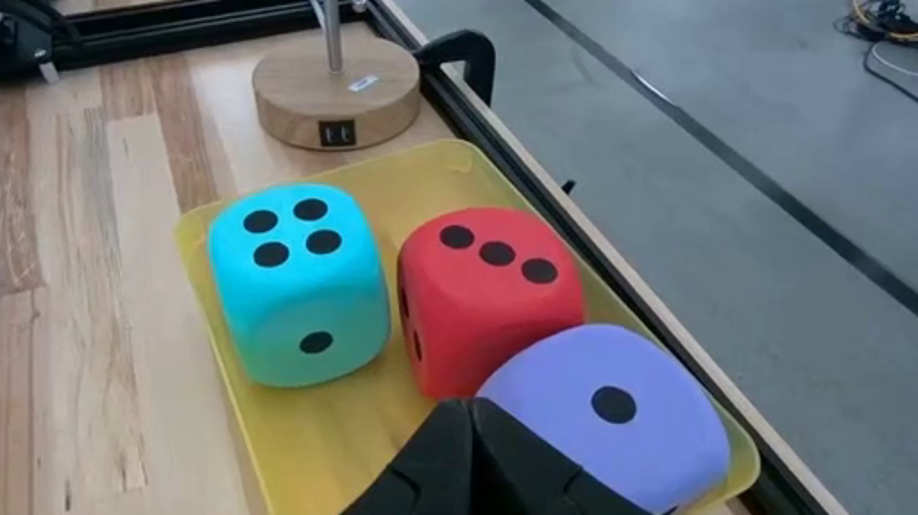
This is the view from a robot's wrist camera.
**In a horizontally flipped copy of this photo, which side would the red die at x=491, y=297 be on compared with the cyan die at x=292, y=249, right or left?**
left

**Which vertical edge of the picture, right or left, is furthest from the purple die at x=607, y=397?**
left

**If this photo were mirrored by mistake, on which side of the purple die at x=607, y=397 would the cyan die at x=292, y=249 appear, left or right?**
right

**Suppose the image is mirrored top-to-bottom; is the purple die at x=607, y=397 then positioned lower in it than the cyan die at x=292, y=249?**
no

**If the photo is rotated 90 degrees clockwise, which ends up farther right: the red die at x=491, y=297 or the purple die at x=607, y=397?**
the red die

